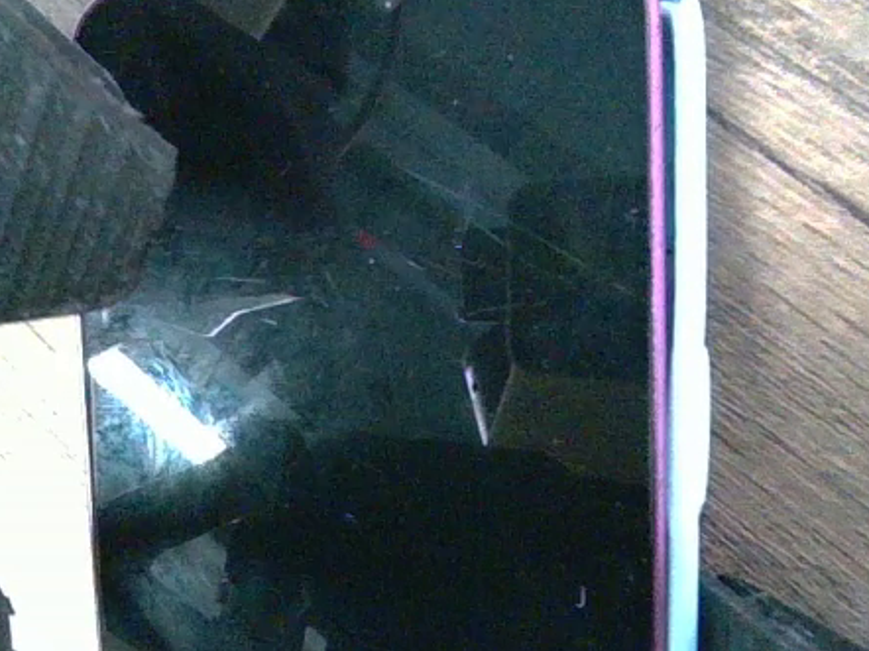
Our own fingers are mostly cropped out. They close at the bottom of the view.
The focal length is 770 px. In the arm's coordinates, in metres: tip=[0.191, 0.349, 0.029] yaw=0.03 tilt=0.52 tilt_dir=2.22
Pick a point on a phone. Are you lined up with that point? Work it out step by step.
Phone: pixel (400, 417)
Where the gripper would land: (345, 621)
Offset right in the image ≈ 0.008 m
Offset up in the image ≈ 0.026 m
Image right, in the arm's axes = (cos(yaw), sin(yaw)) = (cos(0.03), sin(0.03)) = (1.000, 0.030)
Image up, in the arm's axes = (-sin(yaw), cos(yaw)) = (-0.030, 1.000)
Move = offset right · image right + offset up · image up = 0.008 · (1.000, 0.030) + 0.026 · (-0.030, 1.000) = (0.007, 0.026) m
Goal = tip + move = (0.191, 0.349) + (0.007, 0.026) = (0.198, 0.375) m
Length of the move = √(0.007² + 0.026²) = 0.027 m
Lined up (within 0.02 m)? 0.027 ≥ 0.02, so no
